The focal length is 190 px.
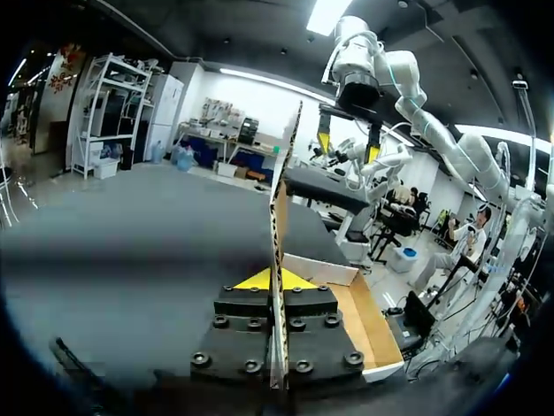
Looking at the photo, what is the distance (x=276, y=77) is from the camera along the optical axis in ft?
12.583

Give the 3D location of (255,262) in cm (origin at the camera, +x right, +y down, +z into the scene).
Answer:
(-3.6, 9.0, 29.9)

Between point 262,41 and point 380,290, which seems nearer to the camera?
point 380,290

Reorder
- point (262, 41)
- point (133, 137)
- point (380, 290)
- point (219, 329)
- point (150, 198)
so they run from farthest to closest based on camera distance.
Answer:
point (262, 41)
point (133, 137)
point (380, 290)
point (150, 198)
point (219, 329)

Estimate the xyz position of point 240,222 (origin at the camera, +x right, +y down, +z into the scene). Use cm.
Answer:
(-8.4, 3.3, 42.0)

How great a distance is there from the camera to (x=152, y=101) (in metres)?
2.767

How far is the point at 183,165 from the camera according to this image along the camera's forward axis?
11.148 feet

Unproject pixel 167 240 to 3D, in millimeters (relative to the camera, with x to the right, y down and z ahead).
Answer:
(-181, 55, 269)

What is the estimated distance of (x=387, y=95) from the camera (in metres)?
3.601

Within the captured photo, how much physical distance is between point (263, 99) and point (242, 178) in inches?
87.58

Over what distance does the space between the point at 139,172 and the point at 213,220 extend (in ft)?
1.272

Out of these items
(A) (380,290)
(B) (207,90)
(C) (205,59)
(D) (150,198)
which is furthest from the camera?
(B) (207,90)

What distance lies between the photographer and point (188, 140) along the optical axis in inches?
158.28

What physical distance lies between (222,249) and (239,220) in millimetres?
130

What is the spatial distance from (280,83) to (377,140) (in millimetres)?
4832

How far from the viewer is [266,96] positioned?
4.317 meters

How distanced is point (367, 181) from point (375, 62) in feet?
6.037

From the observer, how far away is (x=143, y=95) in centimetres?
233.0

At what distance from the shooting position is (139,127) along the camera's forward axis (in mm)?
2704

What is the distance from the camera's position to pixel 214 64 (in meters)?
3.609

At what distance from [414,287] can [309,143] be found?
4.087 metres

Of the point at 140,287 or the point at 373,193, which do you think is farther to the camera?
the point at 373,193

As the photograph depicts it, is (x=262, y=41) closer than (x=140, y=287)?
No
